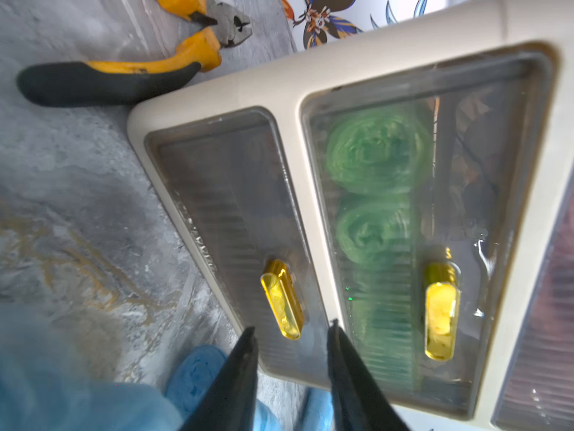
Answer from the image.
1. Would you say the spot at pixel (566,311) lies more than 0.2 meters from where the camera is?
No.
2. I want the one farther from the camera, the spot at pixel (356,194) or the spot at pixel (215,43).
The spot at pixel (215,43).
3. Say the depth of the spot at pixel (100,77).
Approx. 0.091 meters.
